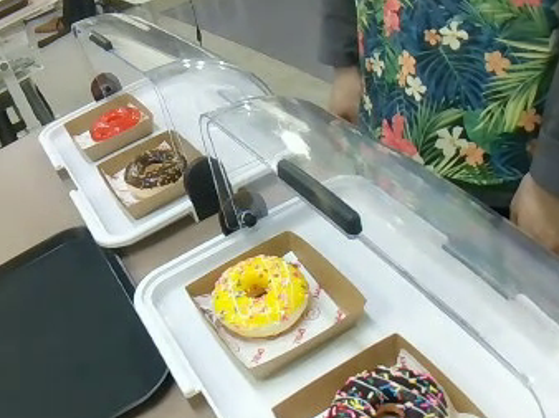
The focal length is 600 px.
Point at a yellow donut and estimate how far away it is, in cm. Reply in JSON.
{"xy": [262, 293], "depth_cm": 58.6}
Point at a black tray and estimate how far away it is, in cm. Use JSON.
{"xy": [45, 354], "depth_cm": 65.3}
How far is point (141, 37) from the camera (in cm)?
75.0
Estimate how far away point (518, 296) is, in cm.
32.2
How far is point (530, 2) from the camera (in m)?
0.46
